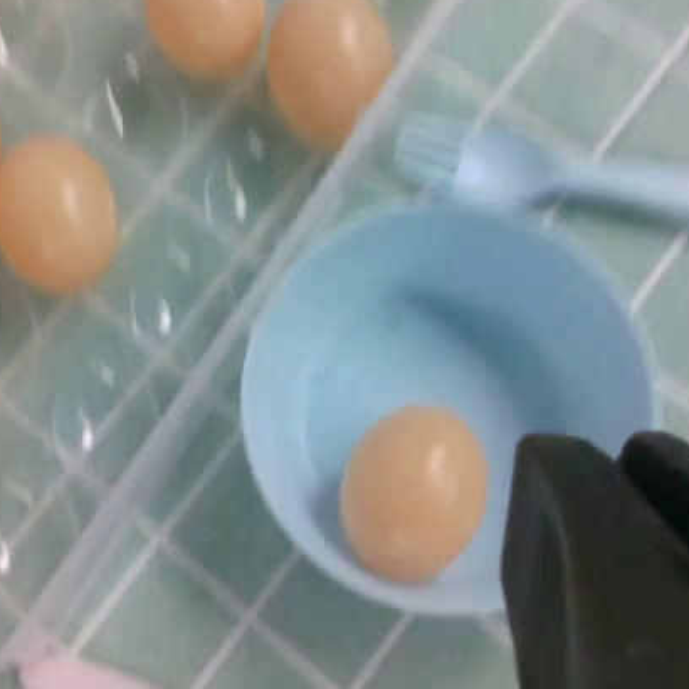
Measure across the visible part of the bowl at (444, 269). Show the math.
Physical size ≈ 12.6 cm
Edge pixels: (304, 553), (561, 234)
Size in the image = √((561 - 304)² + (553 - 234)²) = 410 px
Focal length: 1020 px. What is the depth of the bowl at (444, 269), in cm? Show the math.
Depth = focal length · physical size / size in the image = 1020 · 12.6 / 410 = 31.3 cm
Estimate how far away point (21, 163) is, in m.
0.350
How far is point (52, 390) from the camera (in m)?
0.377
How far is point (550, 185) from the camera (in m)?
0.362
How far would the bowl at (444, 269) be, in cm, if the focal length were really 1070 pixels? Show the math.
Depth = focal length · physical size / size in the image = 1070 · 12.6 / 410 = 32.9 cm
